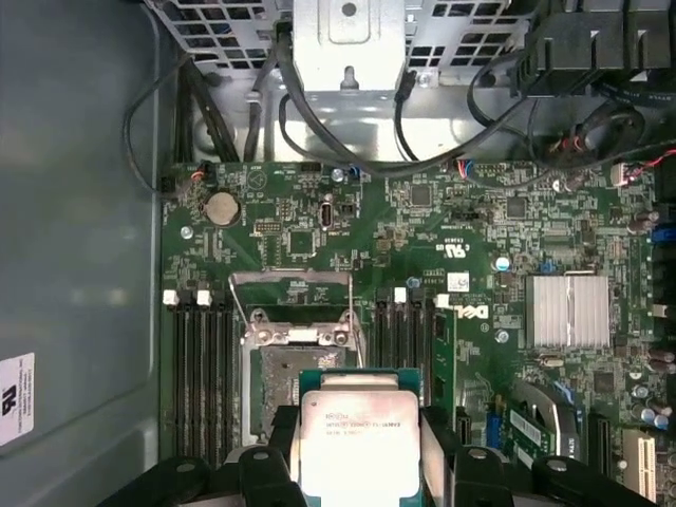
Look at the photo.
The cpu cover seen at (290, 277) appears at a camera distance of 9.9 inches.
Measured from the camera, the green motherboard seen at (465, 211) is 10.0 inches away.
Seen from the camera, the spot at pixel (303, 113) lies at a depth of 7.9 inches.
